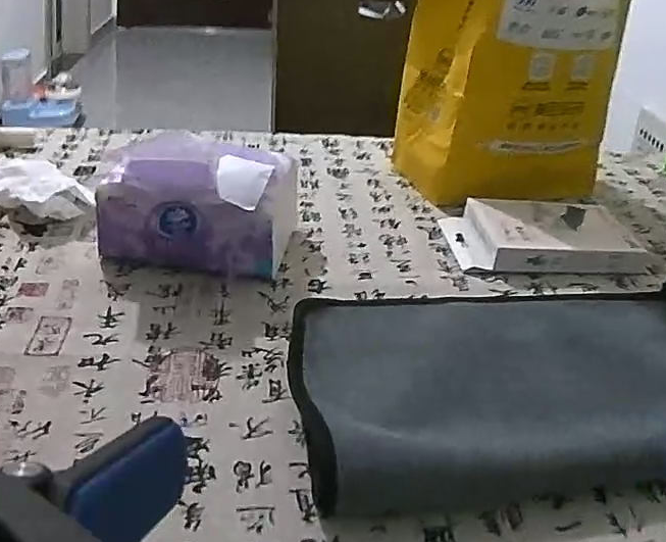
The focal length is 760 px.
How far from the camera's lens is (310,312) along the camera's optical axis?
478 millimetres

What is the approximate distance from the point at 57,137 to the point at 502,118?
46.3cm

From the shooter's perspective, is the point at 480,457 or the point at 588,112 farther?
the point at 588,112

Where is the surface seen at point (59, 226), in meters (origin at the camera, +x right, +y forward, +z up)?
(-0.221, 0.587, 0.034)

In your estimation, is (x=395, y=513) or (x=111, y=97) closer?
(x=395, y=513)

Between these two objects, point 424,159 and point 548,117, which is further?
point 424,159

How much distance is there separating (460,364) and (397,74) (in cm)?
97.8

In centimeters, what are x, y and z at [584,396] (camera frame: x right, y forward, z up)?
(14.0, 40.7, -7.1)

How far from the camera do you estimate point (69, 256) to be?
54.6cm

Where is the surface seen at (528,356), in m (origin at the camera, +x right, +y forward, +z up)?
(0.116, 0.445, -0.052)

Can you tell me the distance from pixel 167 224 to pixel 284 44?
84.3cm

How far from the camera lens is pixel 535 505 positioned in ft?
1.169

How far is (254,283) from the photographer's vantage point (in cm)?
53.4

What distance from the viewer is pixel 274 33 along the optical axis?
128.2cm

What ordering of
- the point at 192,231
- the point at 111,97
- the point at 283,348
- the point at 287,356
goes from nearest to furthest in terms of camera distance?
the point at 287,356 < the point at 283,348 < the point at 192,231 < the point at 111,97

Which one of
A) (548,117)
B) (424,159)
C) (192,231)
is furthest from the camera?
(424,159)

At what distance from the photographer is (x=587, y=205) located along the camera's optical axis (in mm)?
647

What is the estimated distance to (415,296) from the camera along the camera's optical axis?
0.531 meters

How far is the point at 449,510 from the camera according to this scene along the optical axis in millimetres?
353

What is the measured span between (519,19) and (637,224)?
22.8 centimetres

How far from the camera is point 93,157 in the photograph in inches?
28.56

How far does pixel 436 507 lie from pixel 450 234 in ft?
1.015

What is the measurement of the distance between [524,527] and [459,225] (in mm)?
332
